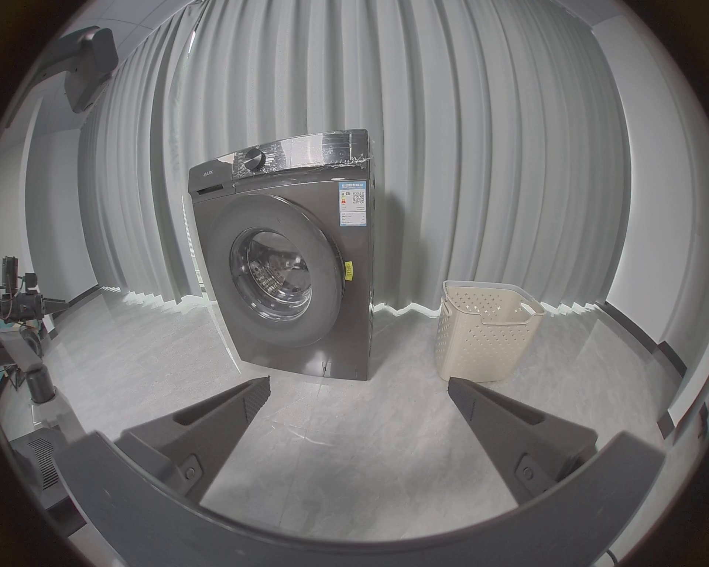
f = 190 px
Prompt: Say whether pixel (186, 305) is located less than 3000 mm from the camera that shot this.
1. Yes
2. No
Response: 1. Yes

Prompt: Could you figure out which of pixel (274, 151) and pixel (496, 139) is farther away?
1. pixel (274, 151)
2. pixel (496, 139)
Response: 2. pixel (496, 139)

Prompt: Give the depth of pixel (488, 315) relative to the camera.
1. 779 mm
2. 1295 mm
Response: 1. 779 mm

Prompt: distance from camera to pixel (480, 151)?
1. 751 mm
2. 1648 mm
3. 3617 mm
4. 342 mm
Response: 1. 751 mm

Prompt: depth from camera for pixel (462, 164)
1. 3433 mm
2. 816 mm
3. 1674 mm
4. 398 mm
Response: 2. 816 mm

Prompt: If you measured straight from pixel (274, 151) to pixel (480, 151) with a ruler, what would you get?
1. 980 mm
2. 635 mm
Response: 1. 980 mm

